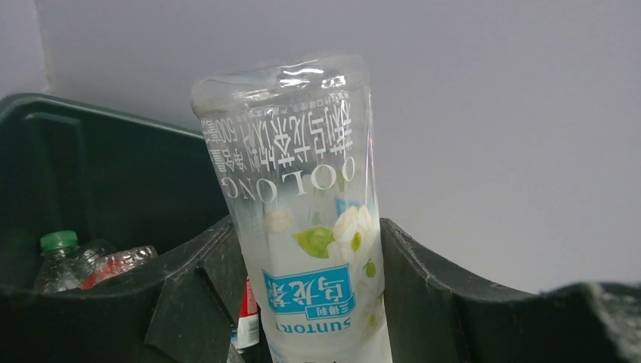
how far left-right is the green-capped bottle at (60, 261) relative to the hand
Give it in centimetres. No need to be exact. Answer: Just about 30 cm to the left.
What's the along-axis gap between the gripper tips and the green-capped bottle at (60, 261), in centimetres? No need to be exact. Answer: About 8 cm along the axis.
